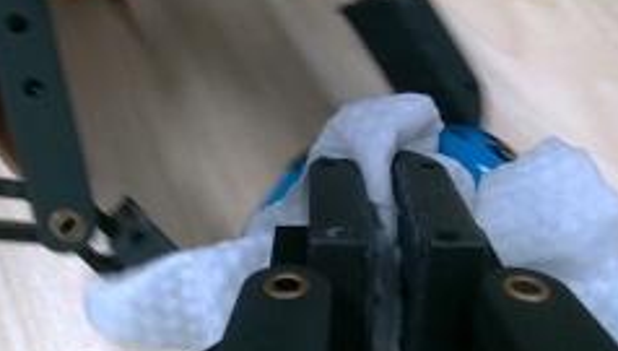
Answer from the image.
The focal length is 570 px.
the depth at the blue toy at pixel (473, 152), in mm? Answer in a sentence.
The range from the camera to the blue toy at pixel (473, 152) is 104 mm.
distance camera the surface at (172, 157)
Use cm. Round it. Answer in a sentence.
The camera sees the surface at (172, 157) at a depth of 15 cm.
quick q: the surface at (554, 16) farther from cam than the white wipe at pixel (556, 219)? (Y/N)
Y
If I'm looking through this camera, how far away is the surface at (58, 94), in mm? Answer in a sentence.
The surface at (58, 94) is at a depth of 90 mm.
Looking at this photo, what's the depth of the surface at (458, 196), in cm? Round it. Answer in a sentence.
In camera coordinates, the surface at (458, 196) has a depth of 8 cm.
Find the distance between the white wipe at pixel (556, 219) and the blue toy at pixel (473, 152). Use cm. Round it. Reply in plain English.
Straight-line distance, the white wipe at pixel (556, 219) to the blue toy at pixel (473, 152): 2 cm.
